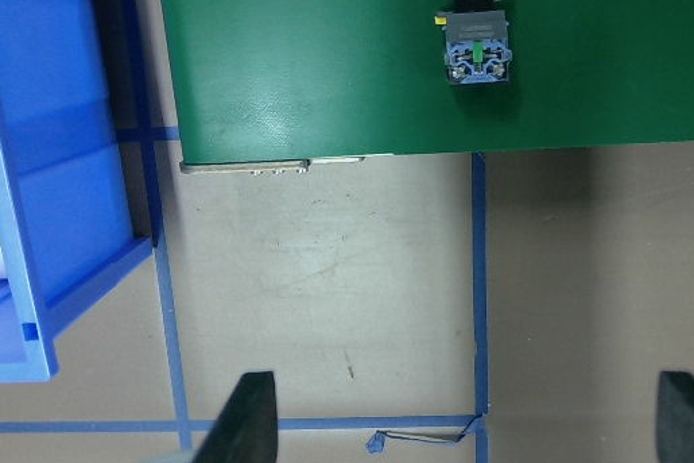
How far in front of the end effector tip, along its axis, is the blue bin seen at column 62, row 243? 0.212 m
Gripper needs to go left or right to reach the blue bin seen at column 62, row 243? Left
